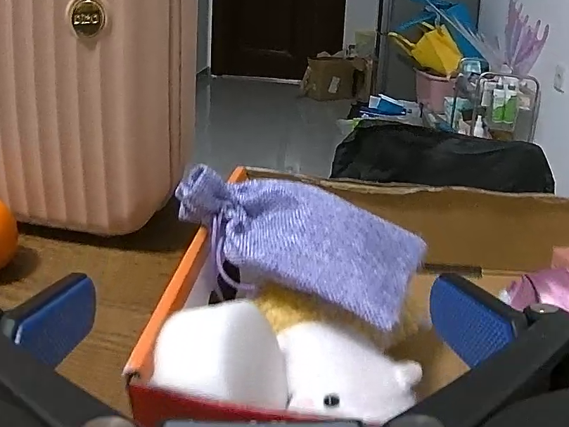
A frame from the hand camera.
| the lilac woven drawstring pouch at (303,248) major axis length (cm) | 12 |
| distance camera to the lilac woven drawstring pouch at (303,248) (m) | 0.24 |
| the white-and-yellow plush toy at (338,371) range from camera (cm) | 21 |
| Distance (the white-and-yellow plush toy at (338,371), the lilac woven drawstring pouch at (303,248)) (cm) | 6 |
